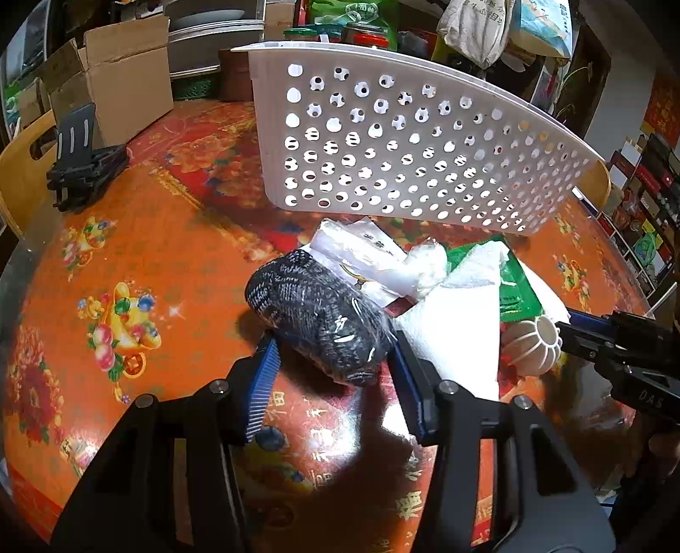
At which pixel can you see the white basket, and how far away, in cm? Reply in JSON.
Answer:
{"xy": [409, 156], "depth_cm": 14.5}

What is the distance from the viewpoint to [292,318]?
9.7 centimetres

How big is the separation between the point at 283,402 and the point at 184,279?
100 millimetres

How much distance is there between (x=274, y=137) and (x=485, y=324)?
154 millimetres

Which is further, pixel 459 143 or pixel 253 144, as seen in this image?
pixel 253 144

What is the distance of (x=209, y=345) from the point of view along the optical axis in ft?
0.417

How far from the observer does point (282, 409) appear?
0.375 feet

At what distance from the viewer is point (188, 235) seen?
0.564ft

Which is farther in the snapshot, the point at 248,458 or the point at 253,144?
the point at 253,144

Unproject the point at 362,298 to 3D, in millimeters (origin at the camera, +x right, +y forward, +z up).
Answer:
(9, 106, -9)

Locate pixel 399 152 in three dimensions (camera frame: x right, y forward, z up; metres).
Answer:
(0.035, 0.140, 0.073)

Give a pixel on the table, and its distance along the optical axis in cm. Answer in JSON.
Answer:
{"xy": [139, 238], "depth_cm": 16.3}

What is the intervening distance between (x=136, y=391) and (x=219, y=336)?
62 mm

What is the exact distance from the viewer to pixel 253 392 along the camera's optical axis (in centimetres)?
7.7

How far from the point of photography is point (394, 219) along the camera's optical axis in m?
0.213

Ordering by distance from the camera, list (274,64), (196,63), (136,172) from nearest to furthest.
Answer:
(274,64) < (136,172) < (196,63)

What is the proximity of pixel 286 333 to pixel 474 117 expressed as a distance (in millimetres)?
150

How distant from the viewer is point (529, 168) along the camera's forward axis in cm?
14.2

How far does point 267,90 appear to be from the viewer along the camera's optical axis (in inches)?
4.30
